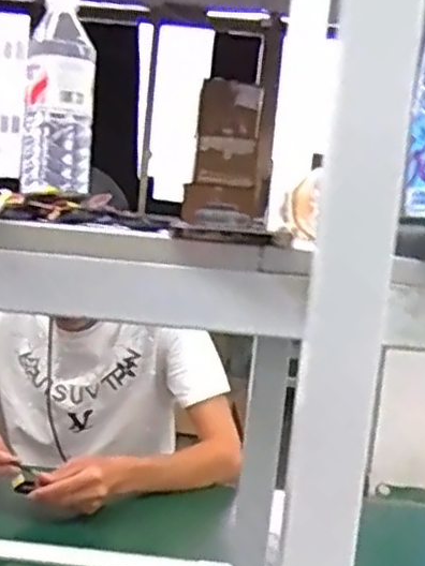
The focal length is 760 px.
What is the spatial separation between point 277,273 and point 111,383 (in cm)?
82.2

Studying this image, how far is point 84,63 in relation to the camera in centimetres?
72.9

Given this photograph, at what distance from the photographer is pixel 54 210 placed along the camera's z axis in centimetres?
48.7

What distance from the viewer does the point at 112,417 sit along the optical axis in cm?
125.9

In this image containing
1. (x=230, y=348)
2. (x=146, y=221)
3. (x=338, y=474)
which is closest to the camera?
(x=338, y=474)

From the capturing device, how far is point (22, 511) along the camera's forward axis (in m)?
1.00

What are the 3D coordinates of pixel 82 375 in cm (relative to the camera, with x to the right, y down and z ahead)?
(-21.3, 15.2, 122.5)

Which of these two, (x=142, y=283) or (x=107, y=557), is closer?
(x=142, y=283)

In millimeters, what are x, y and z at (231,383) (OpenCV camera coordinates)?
(30, 159, 1201)

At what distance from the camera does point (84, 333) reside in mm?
1213

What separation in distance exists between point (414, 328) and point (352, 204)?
9.1 centimetres

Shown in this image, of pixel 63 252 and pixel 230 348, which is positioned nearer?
pixel 63 252

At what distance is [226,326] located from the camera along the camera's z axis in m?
0.46

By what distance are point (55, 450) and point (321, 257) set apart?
3.145 feet

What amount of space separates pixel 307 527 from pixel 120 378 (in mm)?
824

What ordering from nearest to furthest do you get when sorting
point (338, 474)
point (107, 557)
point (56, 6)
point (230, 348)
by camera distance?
point (338, 474) < point (56, 6) < point (107, 557) < point (230, 348)

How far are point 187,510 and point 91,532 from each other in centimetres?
15.2

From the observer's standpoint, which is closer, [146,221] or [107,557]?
[146,221]

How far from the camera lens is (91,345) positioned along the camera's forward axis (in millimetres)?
1216

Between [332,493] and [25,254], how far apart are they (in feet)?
0.75

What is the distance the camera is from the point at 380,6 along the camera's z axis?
0.38 metres

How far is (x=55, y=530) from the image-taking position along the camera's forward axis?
3.381ft

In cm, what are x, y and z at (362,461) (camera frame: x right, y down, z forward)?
(8.4, 10.1, 42.8)
